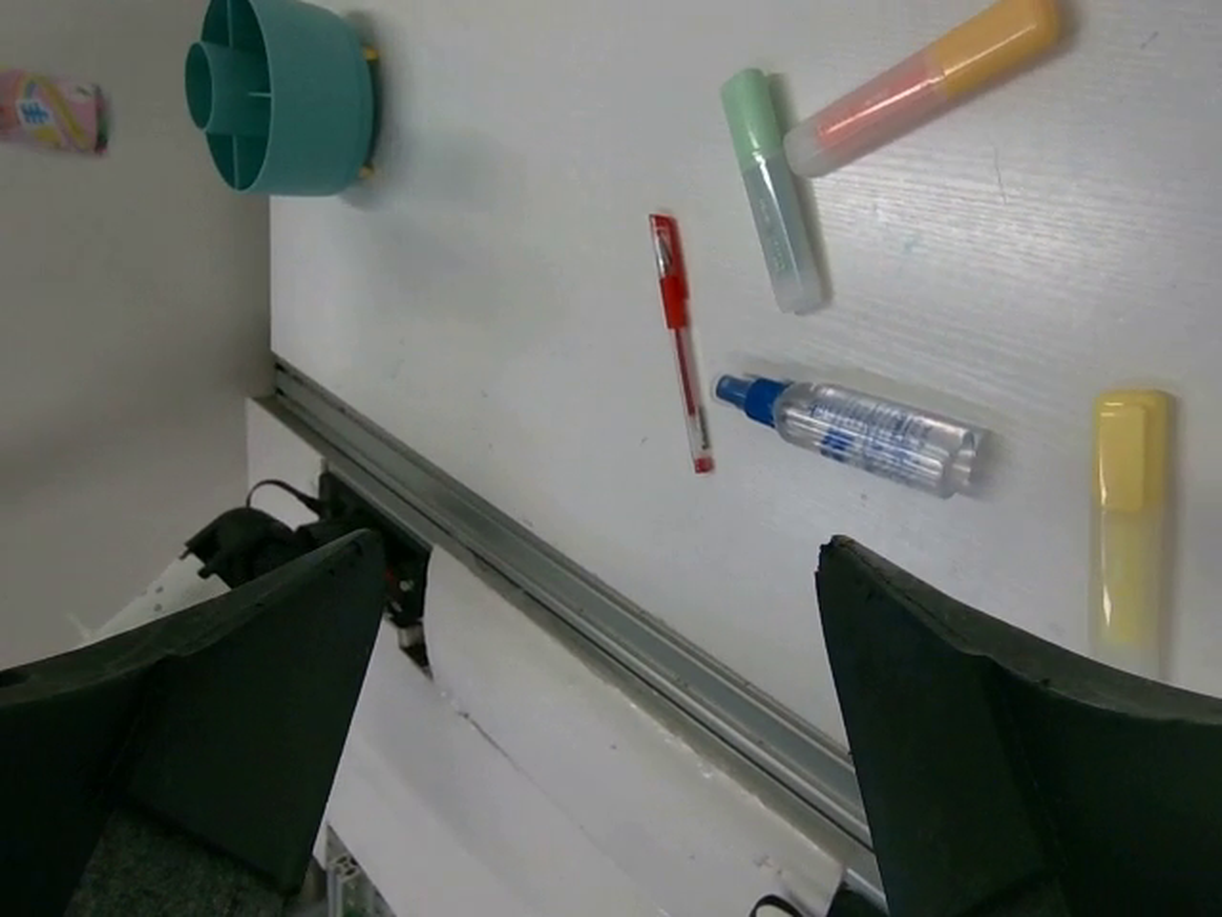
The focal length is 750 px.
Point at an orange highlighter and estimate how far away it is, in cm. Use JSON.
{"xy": [1012, 33], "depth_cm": 27.7}
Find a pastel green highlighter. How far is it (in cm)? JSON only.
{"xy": [787, 247], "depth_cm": 36.1}
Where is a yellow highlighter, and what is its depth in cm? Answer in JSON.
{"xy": [1131, 472], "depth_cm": 27.7}
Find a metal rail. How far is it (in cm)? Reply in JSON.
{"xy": [799, 772], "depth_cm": 42.5}
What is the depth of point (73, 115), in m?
0.678
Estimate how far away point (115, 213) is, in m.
0.726
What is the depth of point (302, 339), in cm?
77.8
